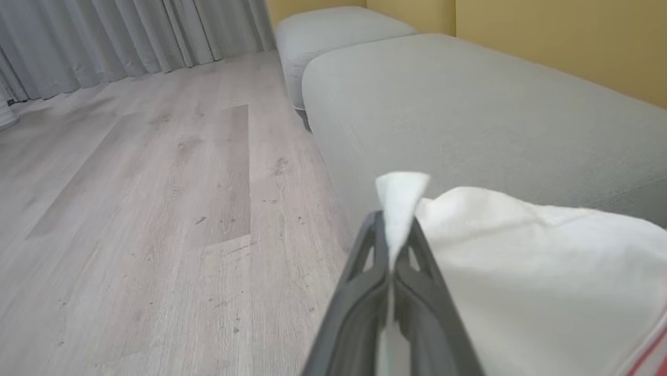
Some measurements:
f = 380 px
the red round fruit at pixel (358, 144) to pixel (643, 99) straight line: can't see any red round fruit
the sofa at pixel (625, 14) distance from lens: 65.7 centimetres
